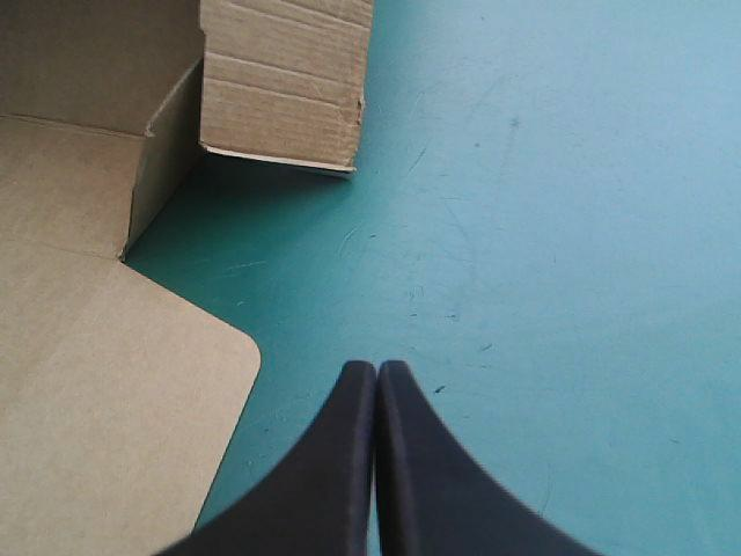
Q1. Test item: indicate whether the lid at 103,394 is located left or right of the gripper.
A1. left

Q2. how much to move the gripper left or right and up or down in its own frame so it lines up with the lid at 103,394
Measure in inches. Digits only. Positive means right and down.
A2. (-4.8, 3.2)

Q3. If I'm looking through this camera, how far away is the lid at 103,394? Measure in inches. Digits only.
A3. 10.3

